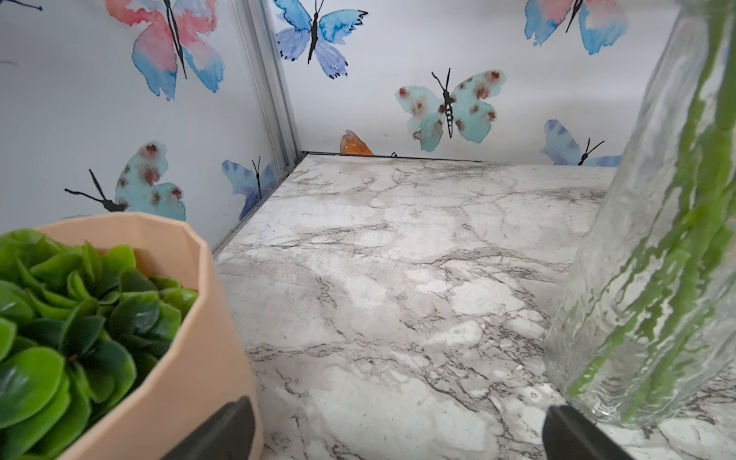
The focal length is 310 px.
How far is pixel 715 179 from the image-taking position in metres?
0.096

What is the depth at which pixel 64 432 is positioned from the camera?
10.5cm

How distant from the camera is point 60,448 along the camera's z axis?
103 mm

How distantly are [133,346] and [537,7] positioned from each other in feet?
1.544

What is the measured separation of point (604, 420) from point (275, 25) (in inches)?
21.08

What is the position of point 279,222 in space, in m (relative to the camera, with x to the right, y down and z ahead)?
(-0.097, -0.007, 0.367)

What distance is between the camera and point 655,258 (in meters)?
0.118

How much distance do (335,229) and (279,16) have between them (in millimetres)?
300

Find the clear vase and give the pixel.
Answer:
(701,227)

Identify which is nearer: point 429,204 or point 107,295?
point 107,295

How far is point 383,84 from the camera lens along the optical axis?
0.455 meters

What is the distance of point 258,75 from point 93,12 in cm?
19.2

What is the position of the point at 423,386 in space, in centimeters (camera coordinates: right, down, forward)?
(3.8, 9.8, 20.4)

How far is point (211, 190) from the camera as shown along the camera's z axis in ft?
1.367

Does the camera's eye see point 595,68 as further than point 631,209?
Yes

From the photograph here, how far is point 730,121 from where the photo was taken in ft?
0.291

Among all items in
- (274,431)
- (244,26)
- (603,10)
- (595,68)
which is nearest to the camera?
(274,431)

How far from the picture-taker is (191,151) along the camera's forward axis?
0.391 m
